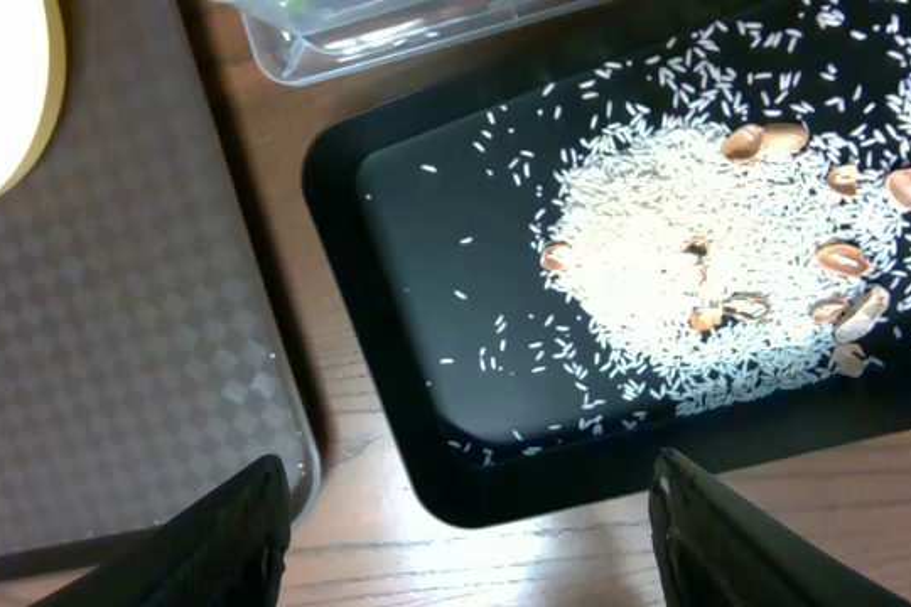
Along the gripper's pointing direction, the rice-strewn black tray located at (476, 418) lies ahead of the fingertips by 15 centimeters.
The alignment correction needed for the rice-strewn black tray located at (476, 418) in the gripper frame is 1 centimeter right and 10 centimeters down.
